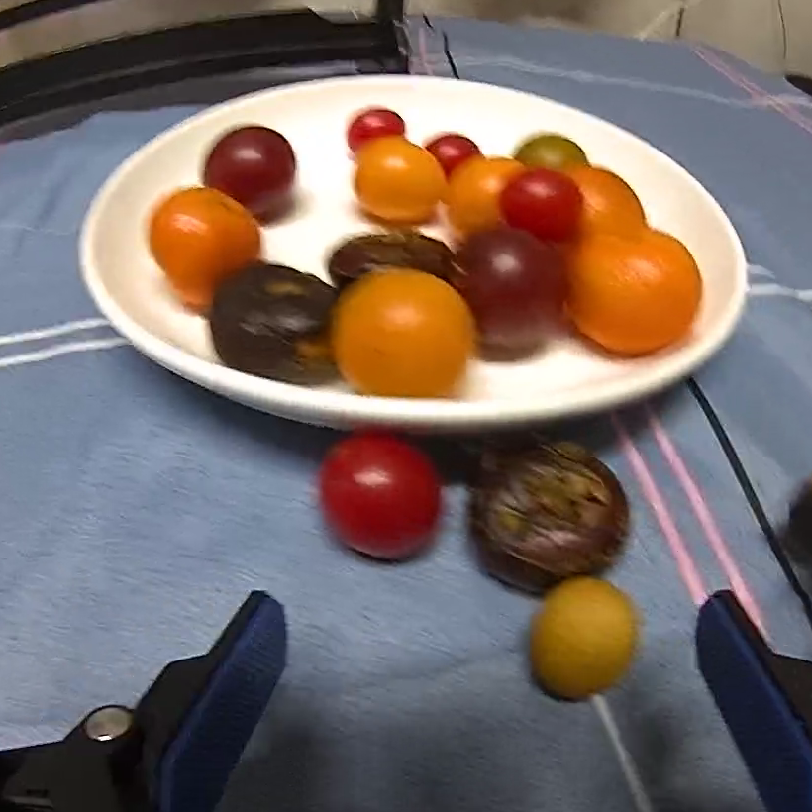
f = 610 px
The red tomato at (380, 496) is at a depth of 14.0 cm.
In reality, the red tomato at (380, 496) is 3.0 cm wide.
